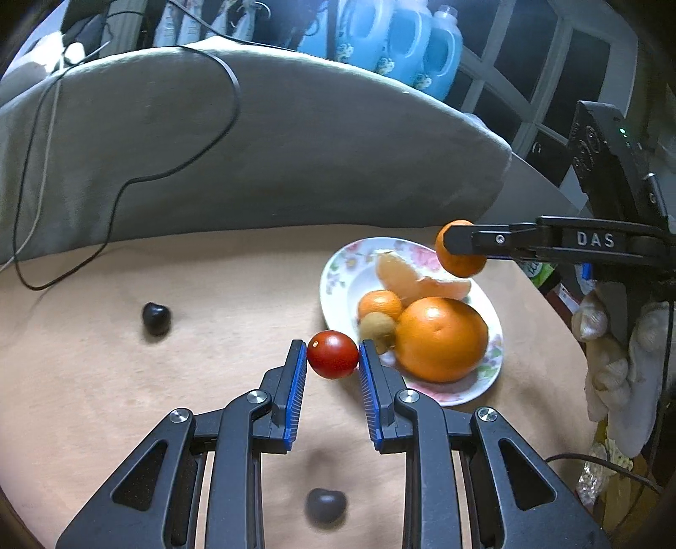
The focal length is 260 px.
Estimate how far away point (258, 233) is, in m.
0.27
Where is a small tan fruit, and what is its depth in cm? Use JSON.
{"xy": [377, 327], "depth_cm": 17.6}
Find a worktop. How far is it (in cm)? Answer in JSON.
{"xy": [126, 380], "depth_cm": 12.8}
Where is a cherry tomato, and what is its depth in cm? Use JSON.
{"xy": [333, 354], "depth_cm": 11.4}
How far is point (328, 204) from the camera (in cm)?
29.4
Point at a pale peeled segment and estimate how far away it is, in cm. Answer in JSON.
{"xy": [418, 281], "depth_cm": 22.5}
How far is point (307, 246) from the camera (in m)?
0.28
